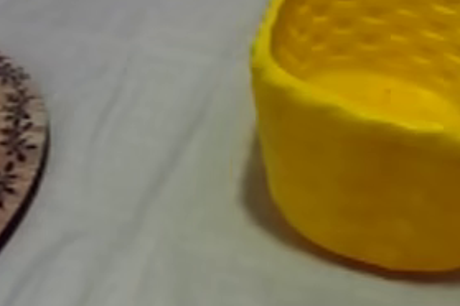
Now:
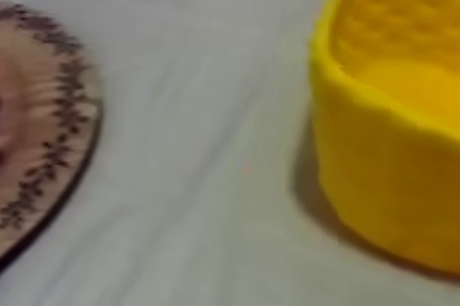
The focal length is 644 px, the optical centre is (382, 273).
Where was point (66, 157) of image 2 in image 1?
[14, 184]
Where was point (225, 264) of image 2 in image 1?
[178, 280]
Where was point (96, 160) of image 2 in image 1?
[44, 186]
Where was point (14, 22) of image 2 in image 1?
out of view
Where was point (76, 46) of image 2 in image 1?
[22, 78]
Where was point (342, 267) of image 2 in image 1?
[298, 276]
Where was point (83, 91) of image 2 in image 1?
[29, 120]
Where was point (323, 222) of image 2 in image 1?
[277, 233]
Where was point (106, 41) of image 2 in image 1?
[51, 72]
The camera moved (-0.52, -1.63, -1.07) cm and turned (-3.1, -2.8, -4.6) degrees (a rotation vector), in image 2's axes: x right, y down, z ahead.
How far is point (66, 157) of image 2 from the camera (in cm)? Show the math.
Match in image 1: (14, 184)
Lens distortion: too large to triangulate
Depth ≈ 32.8 cm
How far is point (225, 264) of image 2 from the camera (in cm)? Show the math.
Match in image 1: (178, 280)
Lens distortion: too large to triangulate
Depth ≈ 32.8 cm
